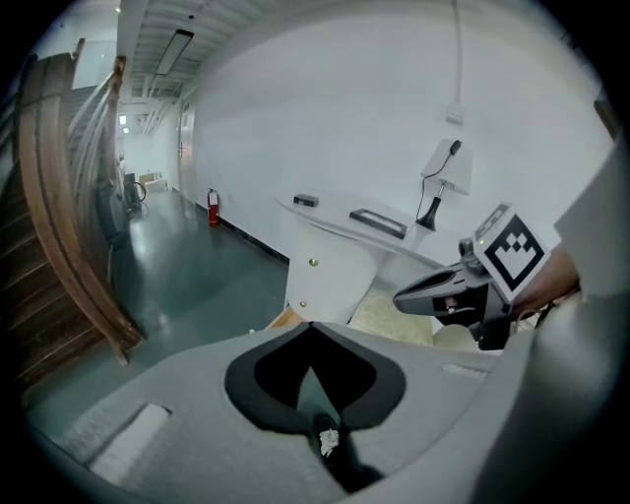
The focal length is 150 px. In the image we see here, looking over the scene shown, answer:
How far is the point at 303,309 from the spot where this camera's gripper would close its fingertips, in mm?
557

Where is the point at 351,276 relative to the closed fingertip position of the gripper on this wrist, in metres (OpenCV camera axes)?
(0.123, 0.035, 0.374)

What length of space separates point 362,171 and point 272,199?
767 mm

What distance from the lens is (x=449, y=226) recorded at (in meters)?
0.590

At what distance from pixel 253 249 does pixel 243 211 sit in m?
0.427

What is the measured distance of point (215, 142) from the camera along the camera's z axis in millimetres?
1396

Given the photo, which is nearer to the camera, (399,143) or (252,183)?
(399,143)

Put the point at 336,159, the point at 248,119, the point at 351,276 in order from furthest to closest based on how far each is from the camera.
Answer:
1. the point at 248,119
2. the point at 336,159
3. the point at 351,276

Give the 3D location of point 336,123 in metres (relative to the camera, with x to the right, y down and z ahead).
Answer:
(0.140, -0.762, 0.729)

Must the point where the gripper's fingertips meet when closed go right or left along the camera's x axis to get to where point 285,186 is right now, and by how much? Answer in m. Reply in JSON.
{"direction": "left", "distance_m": 0.216}

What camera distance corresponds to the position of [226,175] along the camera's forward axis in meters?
1.450

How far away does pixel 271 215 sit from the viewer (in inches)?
50.11

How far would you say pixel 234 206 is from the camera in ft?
5.040

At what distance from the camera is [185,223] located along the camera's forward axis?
1677 millimetres

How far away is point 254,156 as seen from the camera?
45.04 inches

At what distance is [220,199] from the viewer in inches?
66.09

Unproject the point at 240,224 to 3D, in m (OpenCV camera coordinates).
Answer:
(-0.826, -0.287, 1.589)

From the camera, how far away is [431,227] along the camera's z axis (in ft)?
1.812

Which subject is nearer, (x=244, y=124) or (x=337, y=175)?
(x=337, y=175)

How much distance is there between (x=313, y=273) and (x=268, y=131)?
3.931 feet

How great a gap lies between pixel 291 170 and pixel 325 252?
829mm

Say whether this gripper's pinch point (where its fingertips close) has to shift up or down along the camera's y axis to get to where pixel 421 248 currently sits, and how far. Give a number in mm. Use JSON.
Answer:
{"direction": "up", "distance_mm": 57}

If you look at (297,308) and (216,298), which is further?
(216,298)

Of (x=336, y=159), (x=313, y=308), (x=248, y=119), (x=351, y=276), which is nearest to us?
(x=351, y=276)

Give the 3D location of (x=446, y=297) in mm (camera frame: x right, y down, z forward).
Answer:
(150, 54, 129)

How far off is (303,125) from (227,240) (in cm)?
135.7

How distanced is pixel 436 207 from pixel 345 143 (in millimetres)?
609
